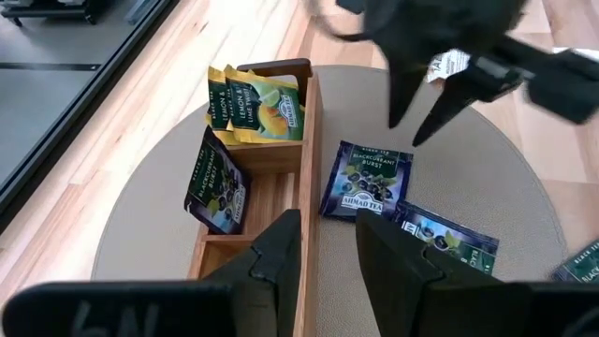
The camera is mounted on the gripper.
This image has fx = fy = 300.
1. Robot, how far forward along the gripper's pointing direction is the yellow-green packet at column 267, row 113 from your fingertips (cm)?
roughly 15.9 cm
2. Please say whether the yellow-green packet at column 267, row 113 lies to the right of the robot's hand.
no
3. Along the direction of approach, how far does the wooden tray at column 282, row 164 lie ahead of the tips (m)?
roughly 0.153 m
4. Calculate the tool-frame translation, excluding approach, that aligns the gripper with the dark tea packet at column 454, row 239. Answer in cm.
right 10.2 cm; down 6.8 cm
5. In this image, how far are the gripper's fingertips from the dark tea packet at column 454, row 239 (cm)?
roughly 15.6 cm
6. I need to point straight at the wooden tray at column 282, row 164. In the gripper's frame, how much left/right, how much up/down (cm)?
left 2.8 cm; down 2.9 cm
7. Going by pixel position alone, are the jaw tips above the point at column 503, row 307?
yes
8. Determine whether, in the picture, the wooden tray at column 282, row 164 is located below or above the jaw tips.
above
